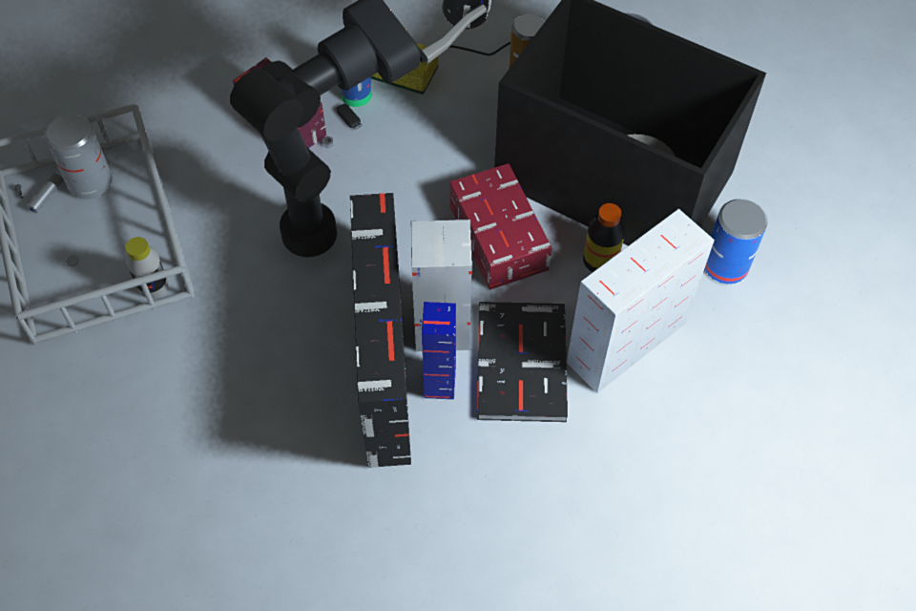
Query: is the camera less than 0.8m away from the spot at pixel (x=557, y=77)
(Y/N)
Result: N
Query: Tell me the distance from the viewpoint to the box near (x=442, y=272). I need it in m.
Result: Somewhere near 1.43m.
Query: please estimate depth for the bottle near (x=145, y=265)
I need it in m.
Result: The depth is 1.58m.
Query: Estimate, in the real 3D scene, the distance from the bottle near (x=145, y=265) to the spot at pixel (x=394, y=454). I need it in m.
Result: They're about 0.43m apart.
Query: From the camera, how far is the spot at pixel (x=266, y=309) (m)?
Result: Around 1.64m.
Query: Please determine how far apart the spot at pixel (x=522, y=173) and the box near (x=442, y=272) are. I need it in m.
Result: 0.32m or so.
